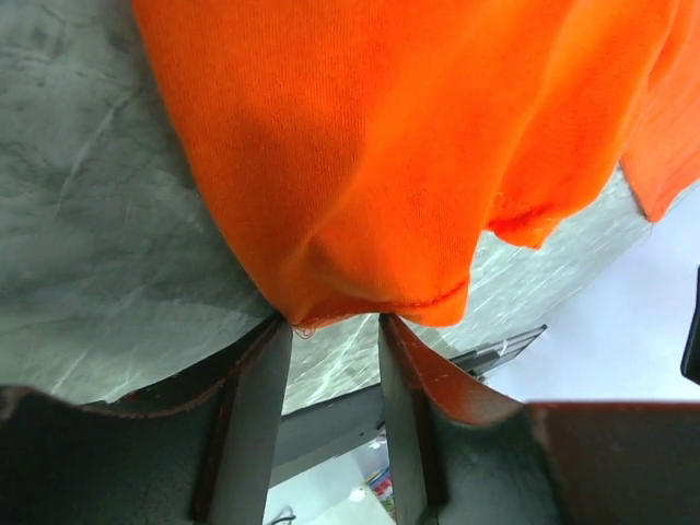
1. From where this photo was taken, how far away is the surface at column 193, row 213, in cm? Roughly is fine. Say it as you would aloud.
Nine centimetres
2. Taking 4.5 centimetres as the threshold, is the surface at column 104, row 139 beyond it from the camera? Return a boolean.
True
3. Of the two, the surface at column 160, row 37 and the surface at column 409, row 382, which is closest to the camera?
The surface at column 160, row 37
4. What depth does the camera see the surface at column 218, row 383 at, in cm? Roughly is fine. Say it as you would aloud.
Eight centimetres
